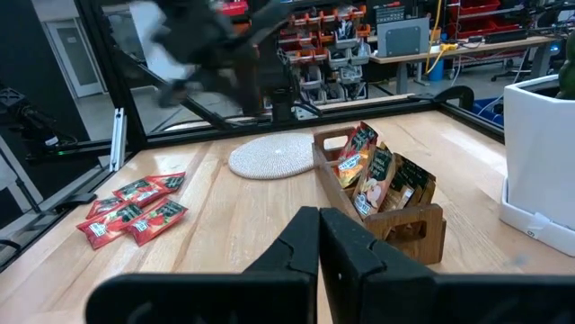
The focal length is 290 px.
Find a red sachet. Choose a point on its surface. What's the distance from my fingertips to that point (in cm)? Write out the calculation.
Where the fingertips would meet: pixel (316, 213), depth ≈ 10.9 cm
Red sachet: pixel (154, 221), depth ≈ 39.0 cm
Forward = object depth − fingertip depth = 39.0 − 10.9 = 28.1 cm
Right of the fingertips ≈ -19.0 cm
Down from the fingertips ≈ 6.0 cm
Distance = √(forward² + right² + down²) = √(28.1² + (-19.0)² + 6.0²) = 34.4 cm
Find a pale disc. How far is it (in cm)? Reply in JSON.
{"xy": [274, 157], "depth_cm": 55.5}
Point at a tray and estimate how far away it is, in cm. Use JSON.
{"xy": [392, 225], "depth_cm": 26.3}
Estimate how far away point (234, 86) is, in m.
0.33
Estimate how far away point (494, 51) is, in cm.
207.7
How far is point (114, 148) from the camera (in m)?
0.61
